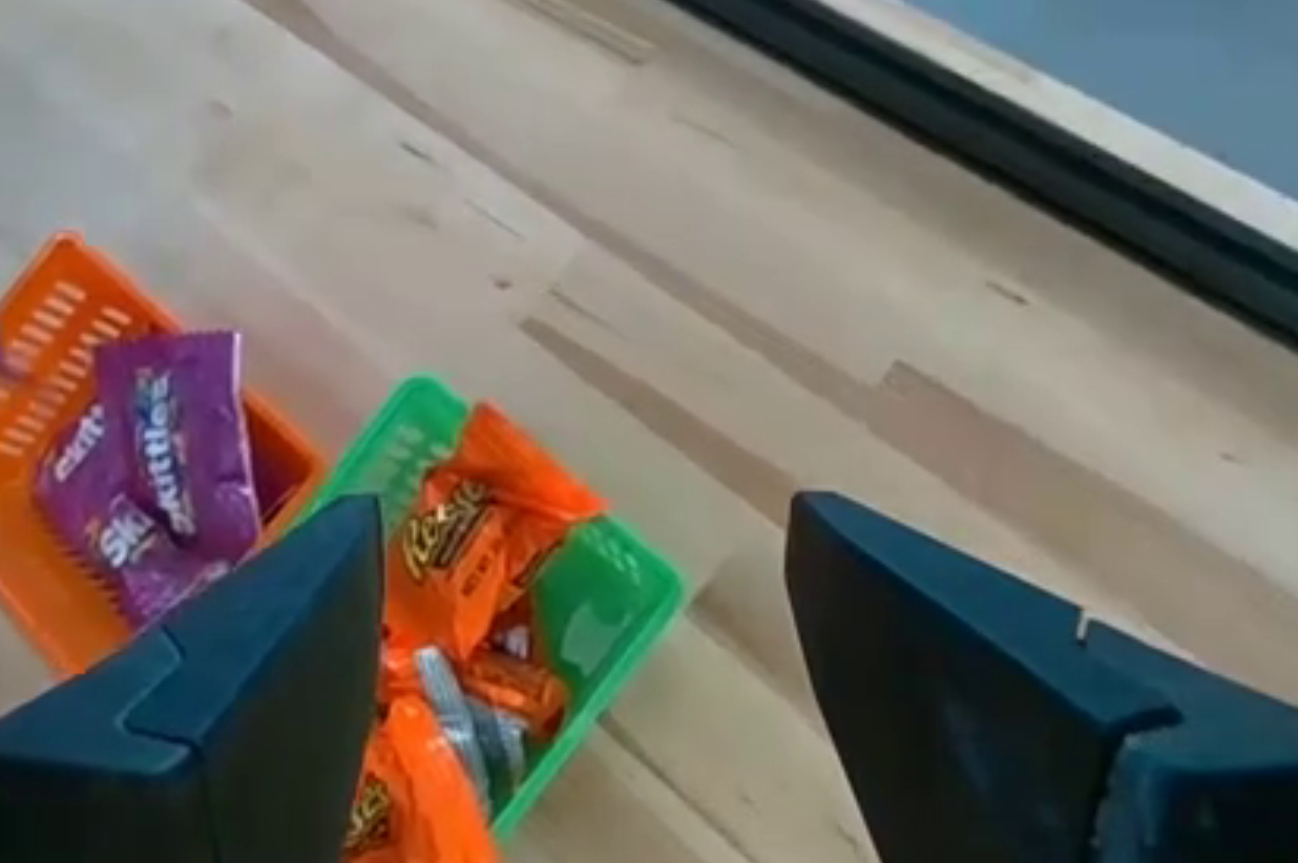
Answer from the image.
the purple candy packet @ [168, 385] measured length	7.7 cm.
